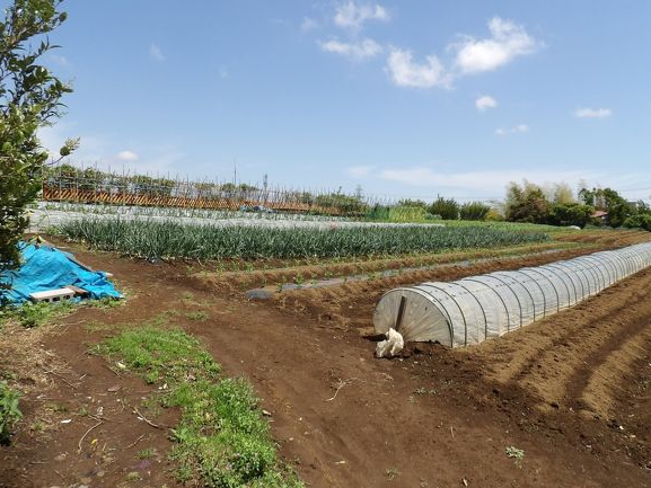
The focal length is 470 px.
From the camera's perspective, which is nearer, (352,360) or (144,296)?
(352,360)

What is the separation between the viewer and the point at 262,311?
303 inches

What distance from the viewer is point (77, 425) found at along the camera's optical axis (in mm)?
3629

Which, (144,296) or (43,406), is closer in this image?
(43,406)

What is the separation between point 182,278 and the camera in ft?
29.6

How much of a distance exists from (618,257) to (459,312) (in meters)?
11.8

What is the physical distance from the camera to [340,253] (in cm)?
1369

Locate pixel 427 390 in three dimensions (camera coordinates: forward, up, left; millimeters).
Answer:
(5271, -1656, -1149)

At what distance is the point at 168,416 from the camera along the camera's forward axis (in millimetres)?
3882

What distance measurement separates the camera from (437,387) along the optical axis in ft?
17.6

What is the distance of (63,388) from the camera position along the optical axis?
161 inches

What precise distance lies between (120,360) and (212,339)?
1315 mm

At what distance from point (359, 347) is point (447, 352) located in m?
1.18

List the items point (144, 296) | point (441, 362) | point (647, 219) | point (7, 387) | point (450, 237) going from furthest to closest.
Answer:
point (647, 219), point (450, 237), point (144, 296), point (441, 362), point (7, 387)

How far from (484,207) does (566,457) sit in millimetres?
56705

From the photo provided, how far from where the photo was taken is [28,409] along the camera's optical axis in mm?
3642

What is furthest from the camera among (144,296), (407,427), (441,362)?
(144,296)

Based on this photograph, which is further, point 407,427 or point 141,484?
point 407,427

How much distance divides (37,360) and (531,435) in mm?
4789

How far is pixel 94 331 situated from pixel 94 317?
65 centimetres

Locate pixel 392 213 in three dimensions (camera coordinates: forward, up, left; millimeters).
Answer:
(36327, 2362, -5186)

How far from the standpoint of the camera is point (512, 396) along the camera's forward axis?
5.20 metres

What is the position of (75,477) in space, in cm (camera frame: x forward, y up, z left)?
(310, -152, 163)
